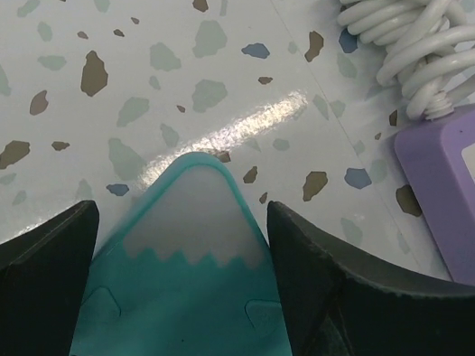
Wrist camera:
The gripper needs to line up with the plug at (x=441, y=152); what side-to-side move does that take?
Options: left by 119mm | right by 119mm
right by 119mm
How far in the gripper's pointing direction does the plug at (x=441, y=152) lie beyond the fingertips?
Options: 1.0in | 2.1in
1.0in
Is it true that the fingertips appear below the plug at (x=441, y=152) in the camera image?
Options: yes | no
yes
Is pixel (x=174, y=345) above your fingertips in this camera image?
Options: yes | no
no
